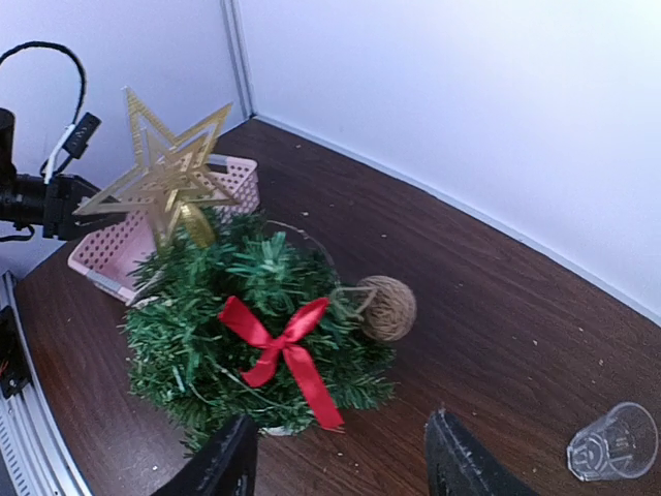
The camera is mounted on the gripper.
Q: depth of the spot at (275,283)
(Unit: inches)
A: 6.7
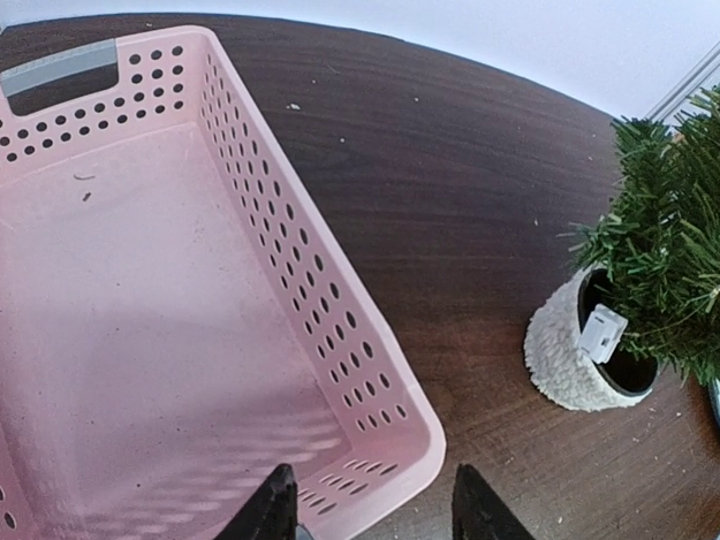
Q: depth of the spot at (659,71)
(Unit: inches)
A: 21.2
